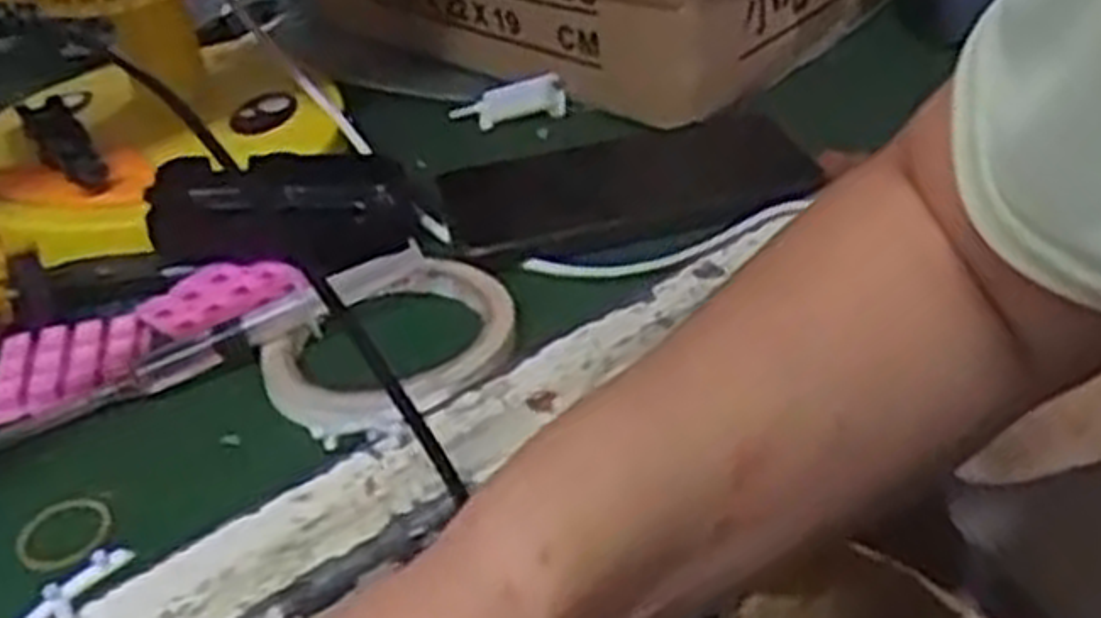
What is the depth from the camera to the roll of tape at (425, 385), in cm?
50.4
